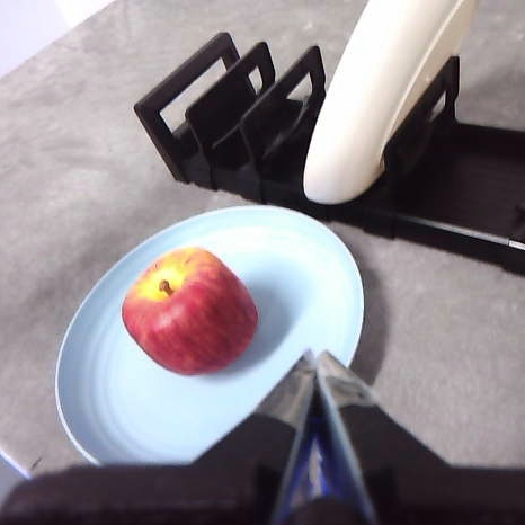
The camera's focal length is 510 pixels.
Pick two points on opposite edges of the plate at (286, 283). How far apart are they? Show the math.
Actual span: about 19.8 cm
Edge pixels: (60, 417), (342, 242)
Apparent span = sqrt((342 - 60)^2 + (417 - 242)^2) = 332 px
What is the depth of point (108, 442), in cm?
29.0
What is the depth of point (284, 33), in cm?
60.3
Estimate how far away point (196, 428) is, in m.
0.291
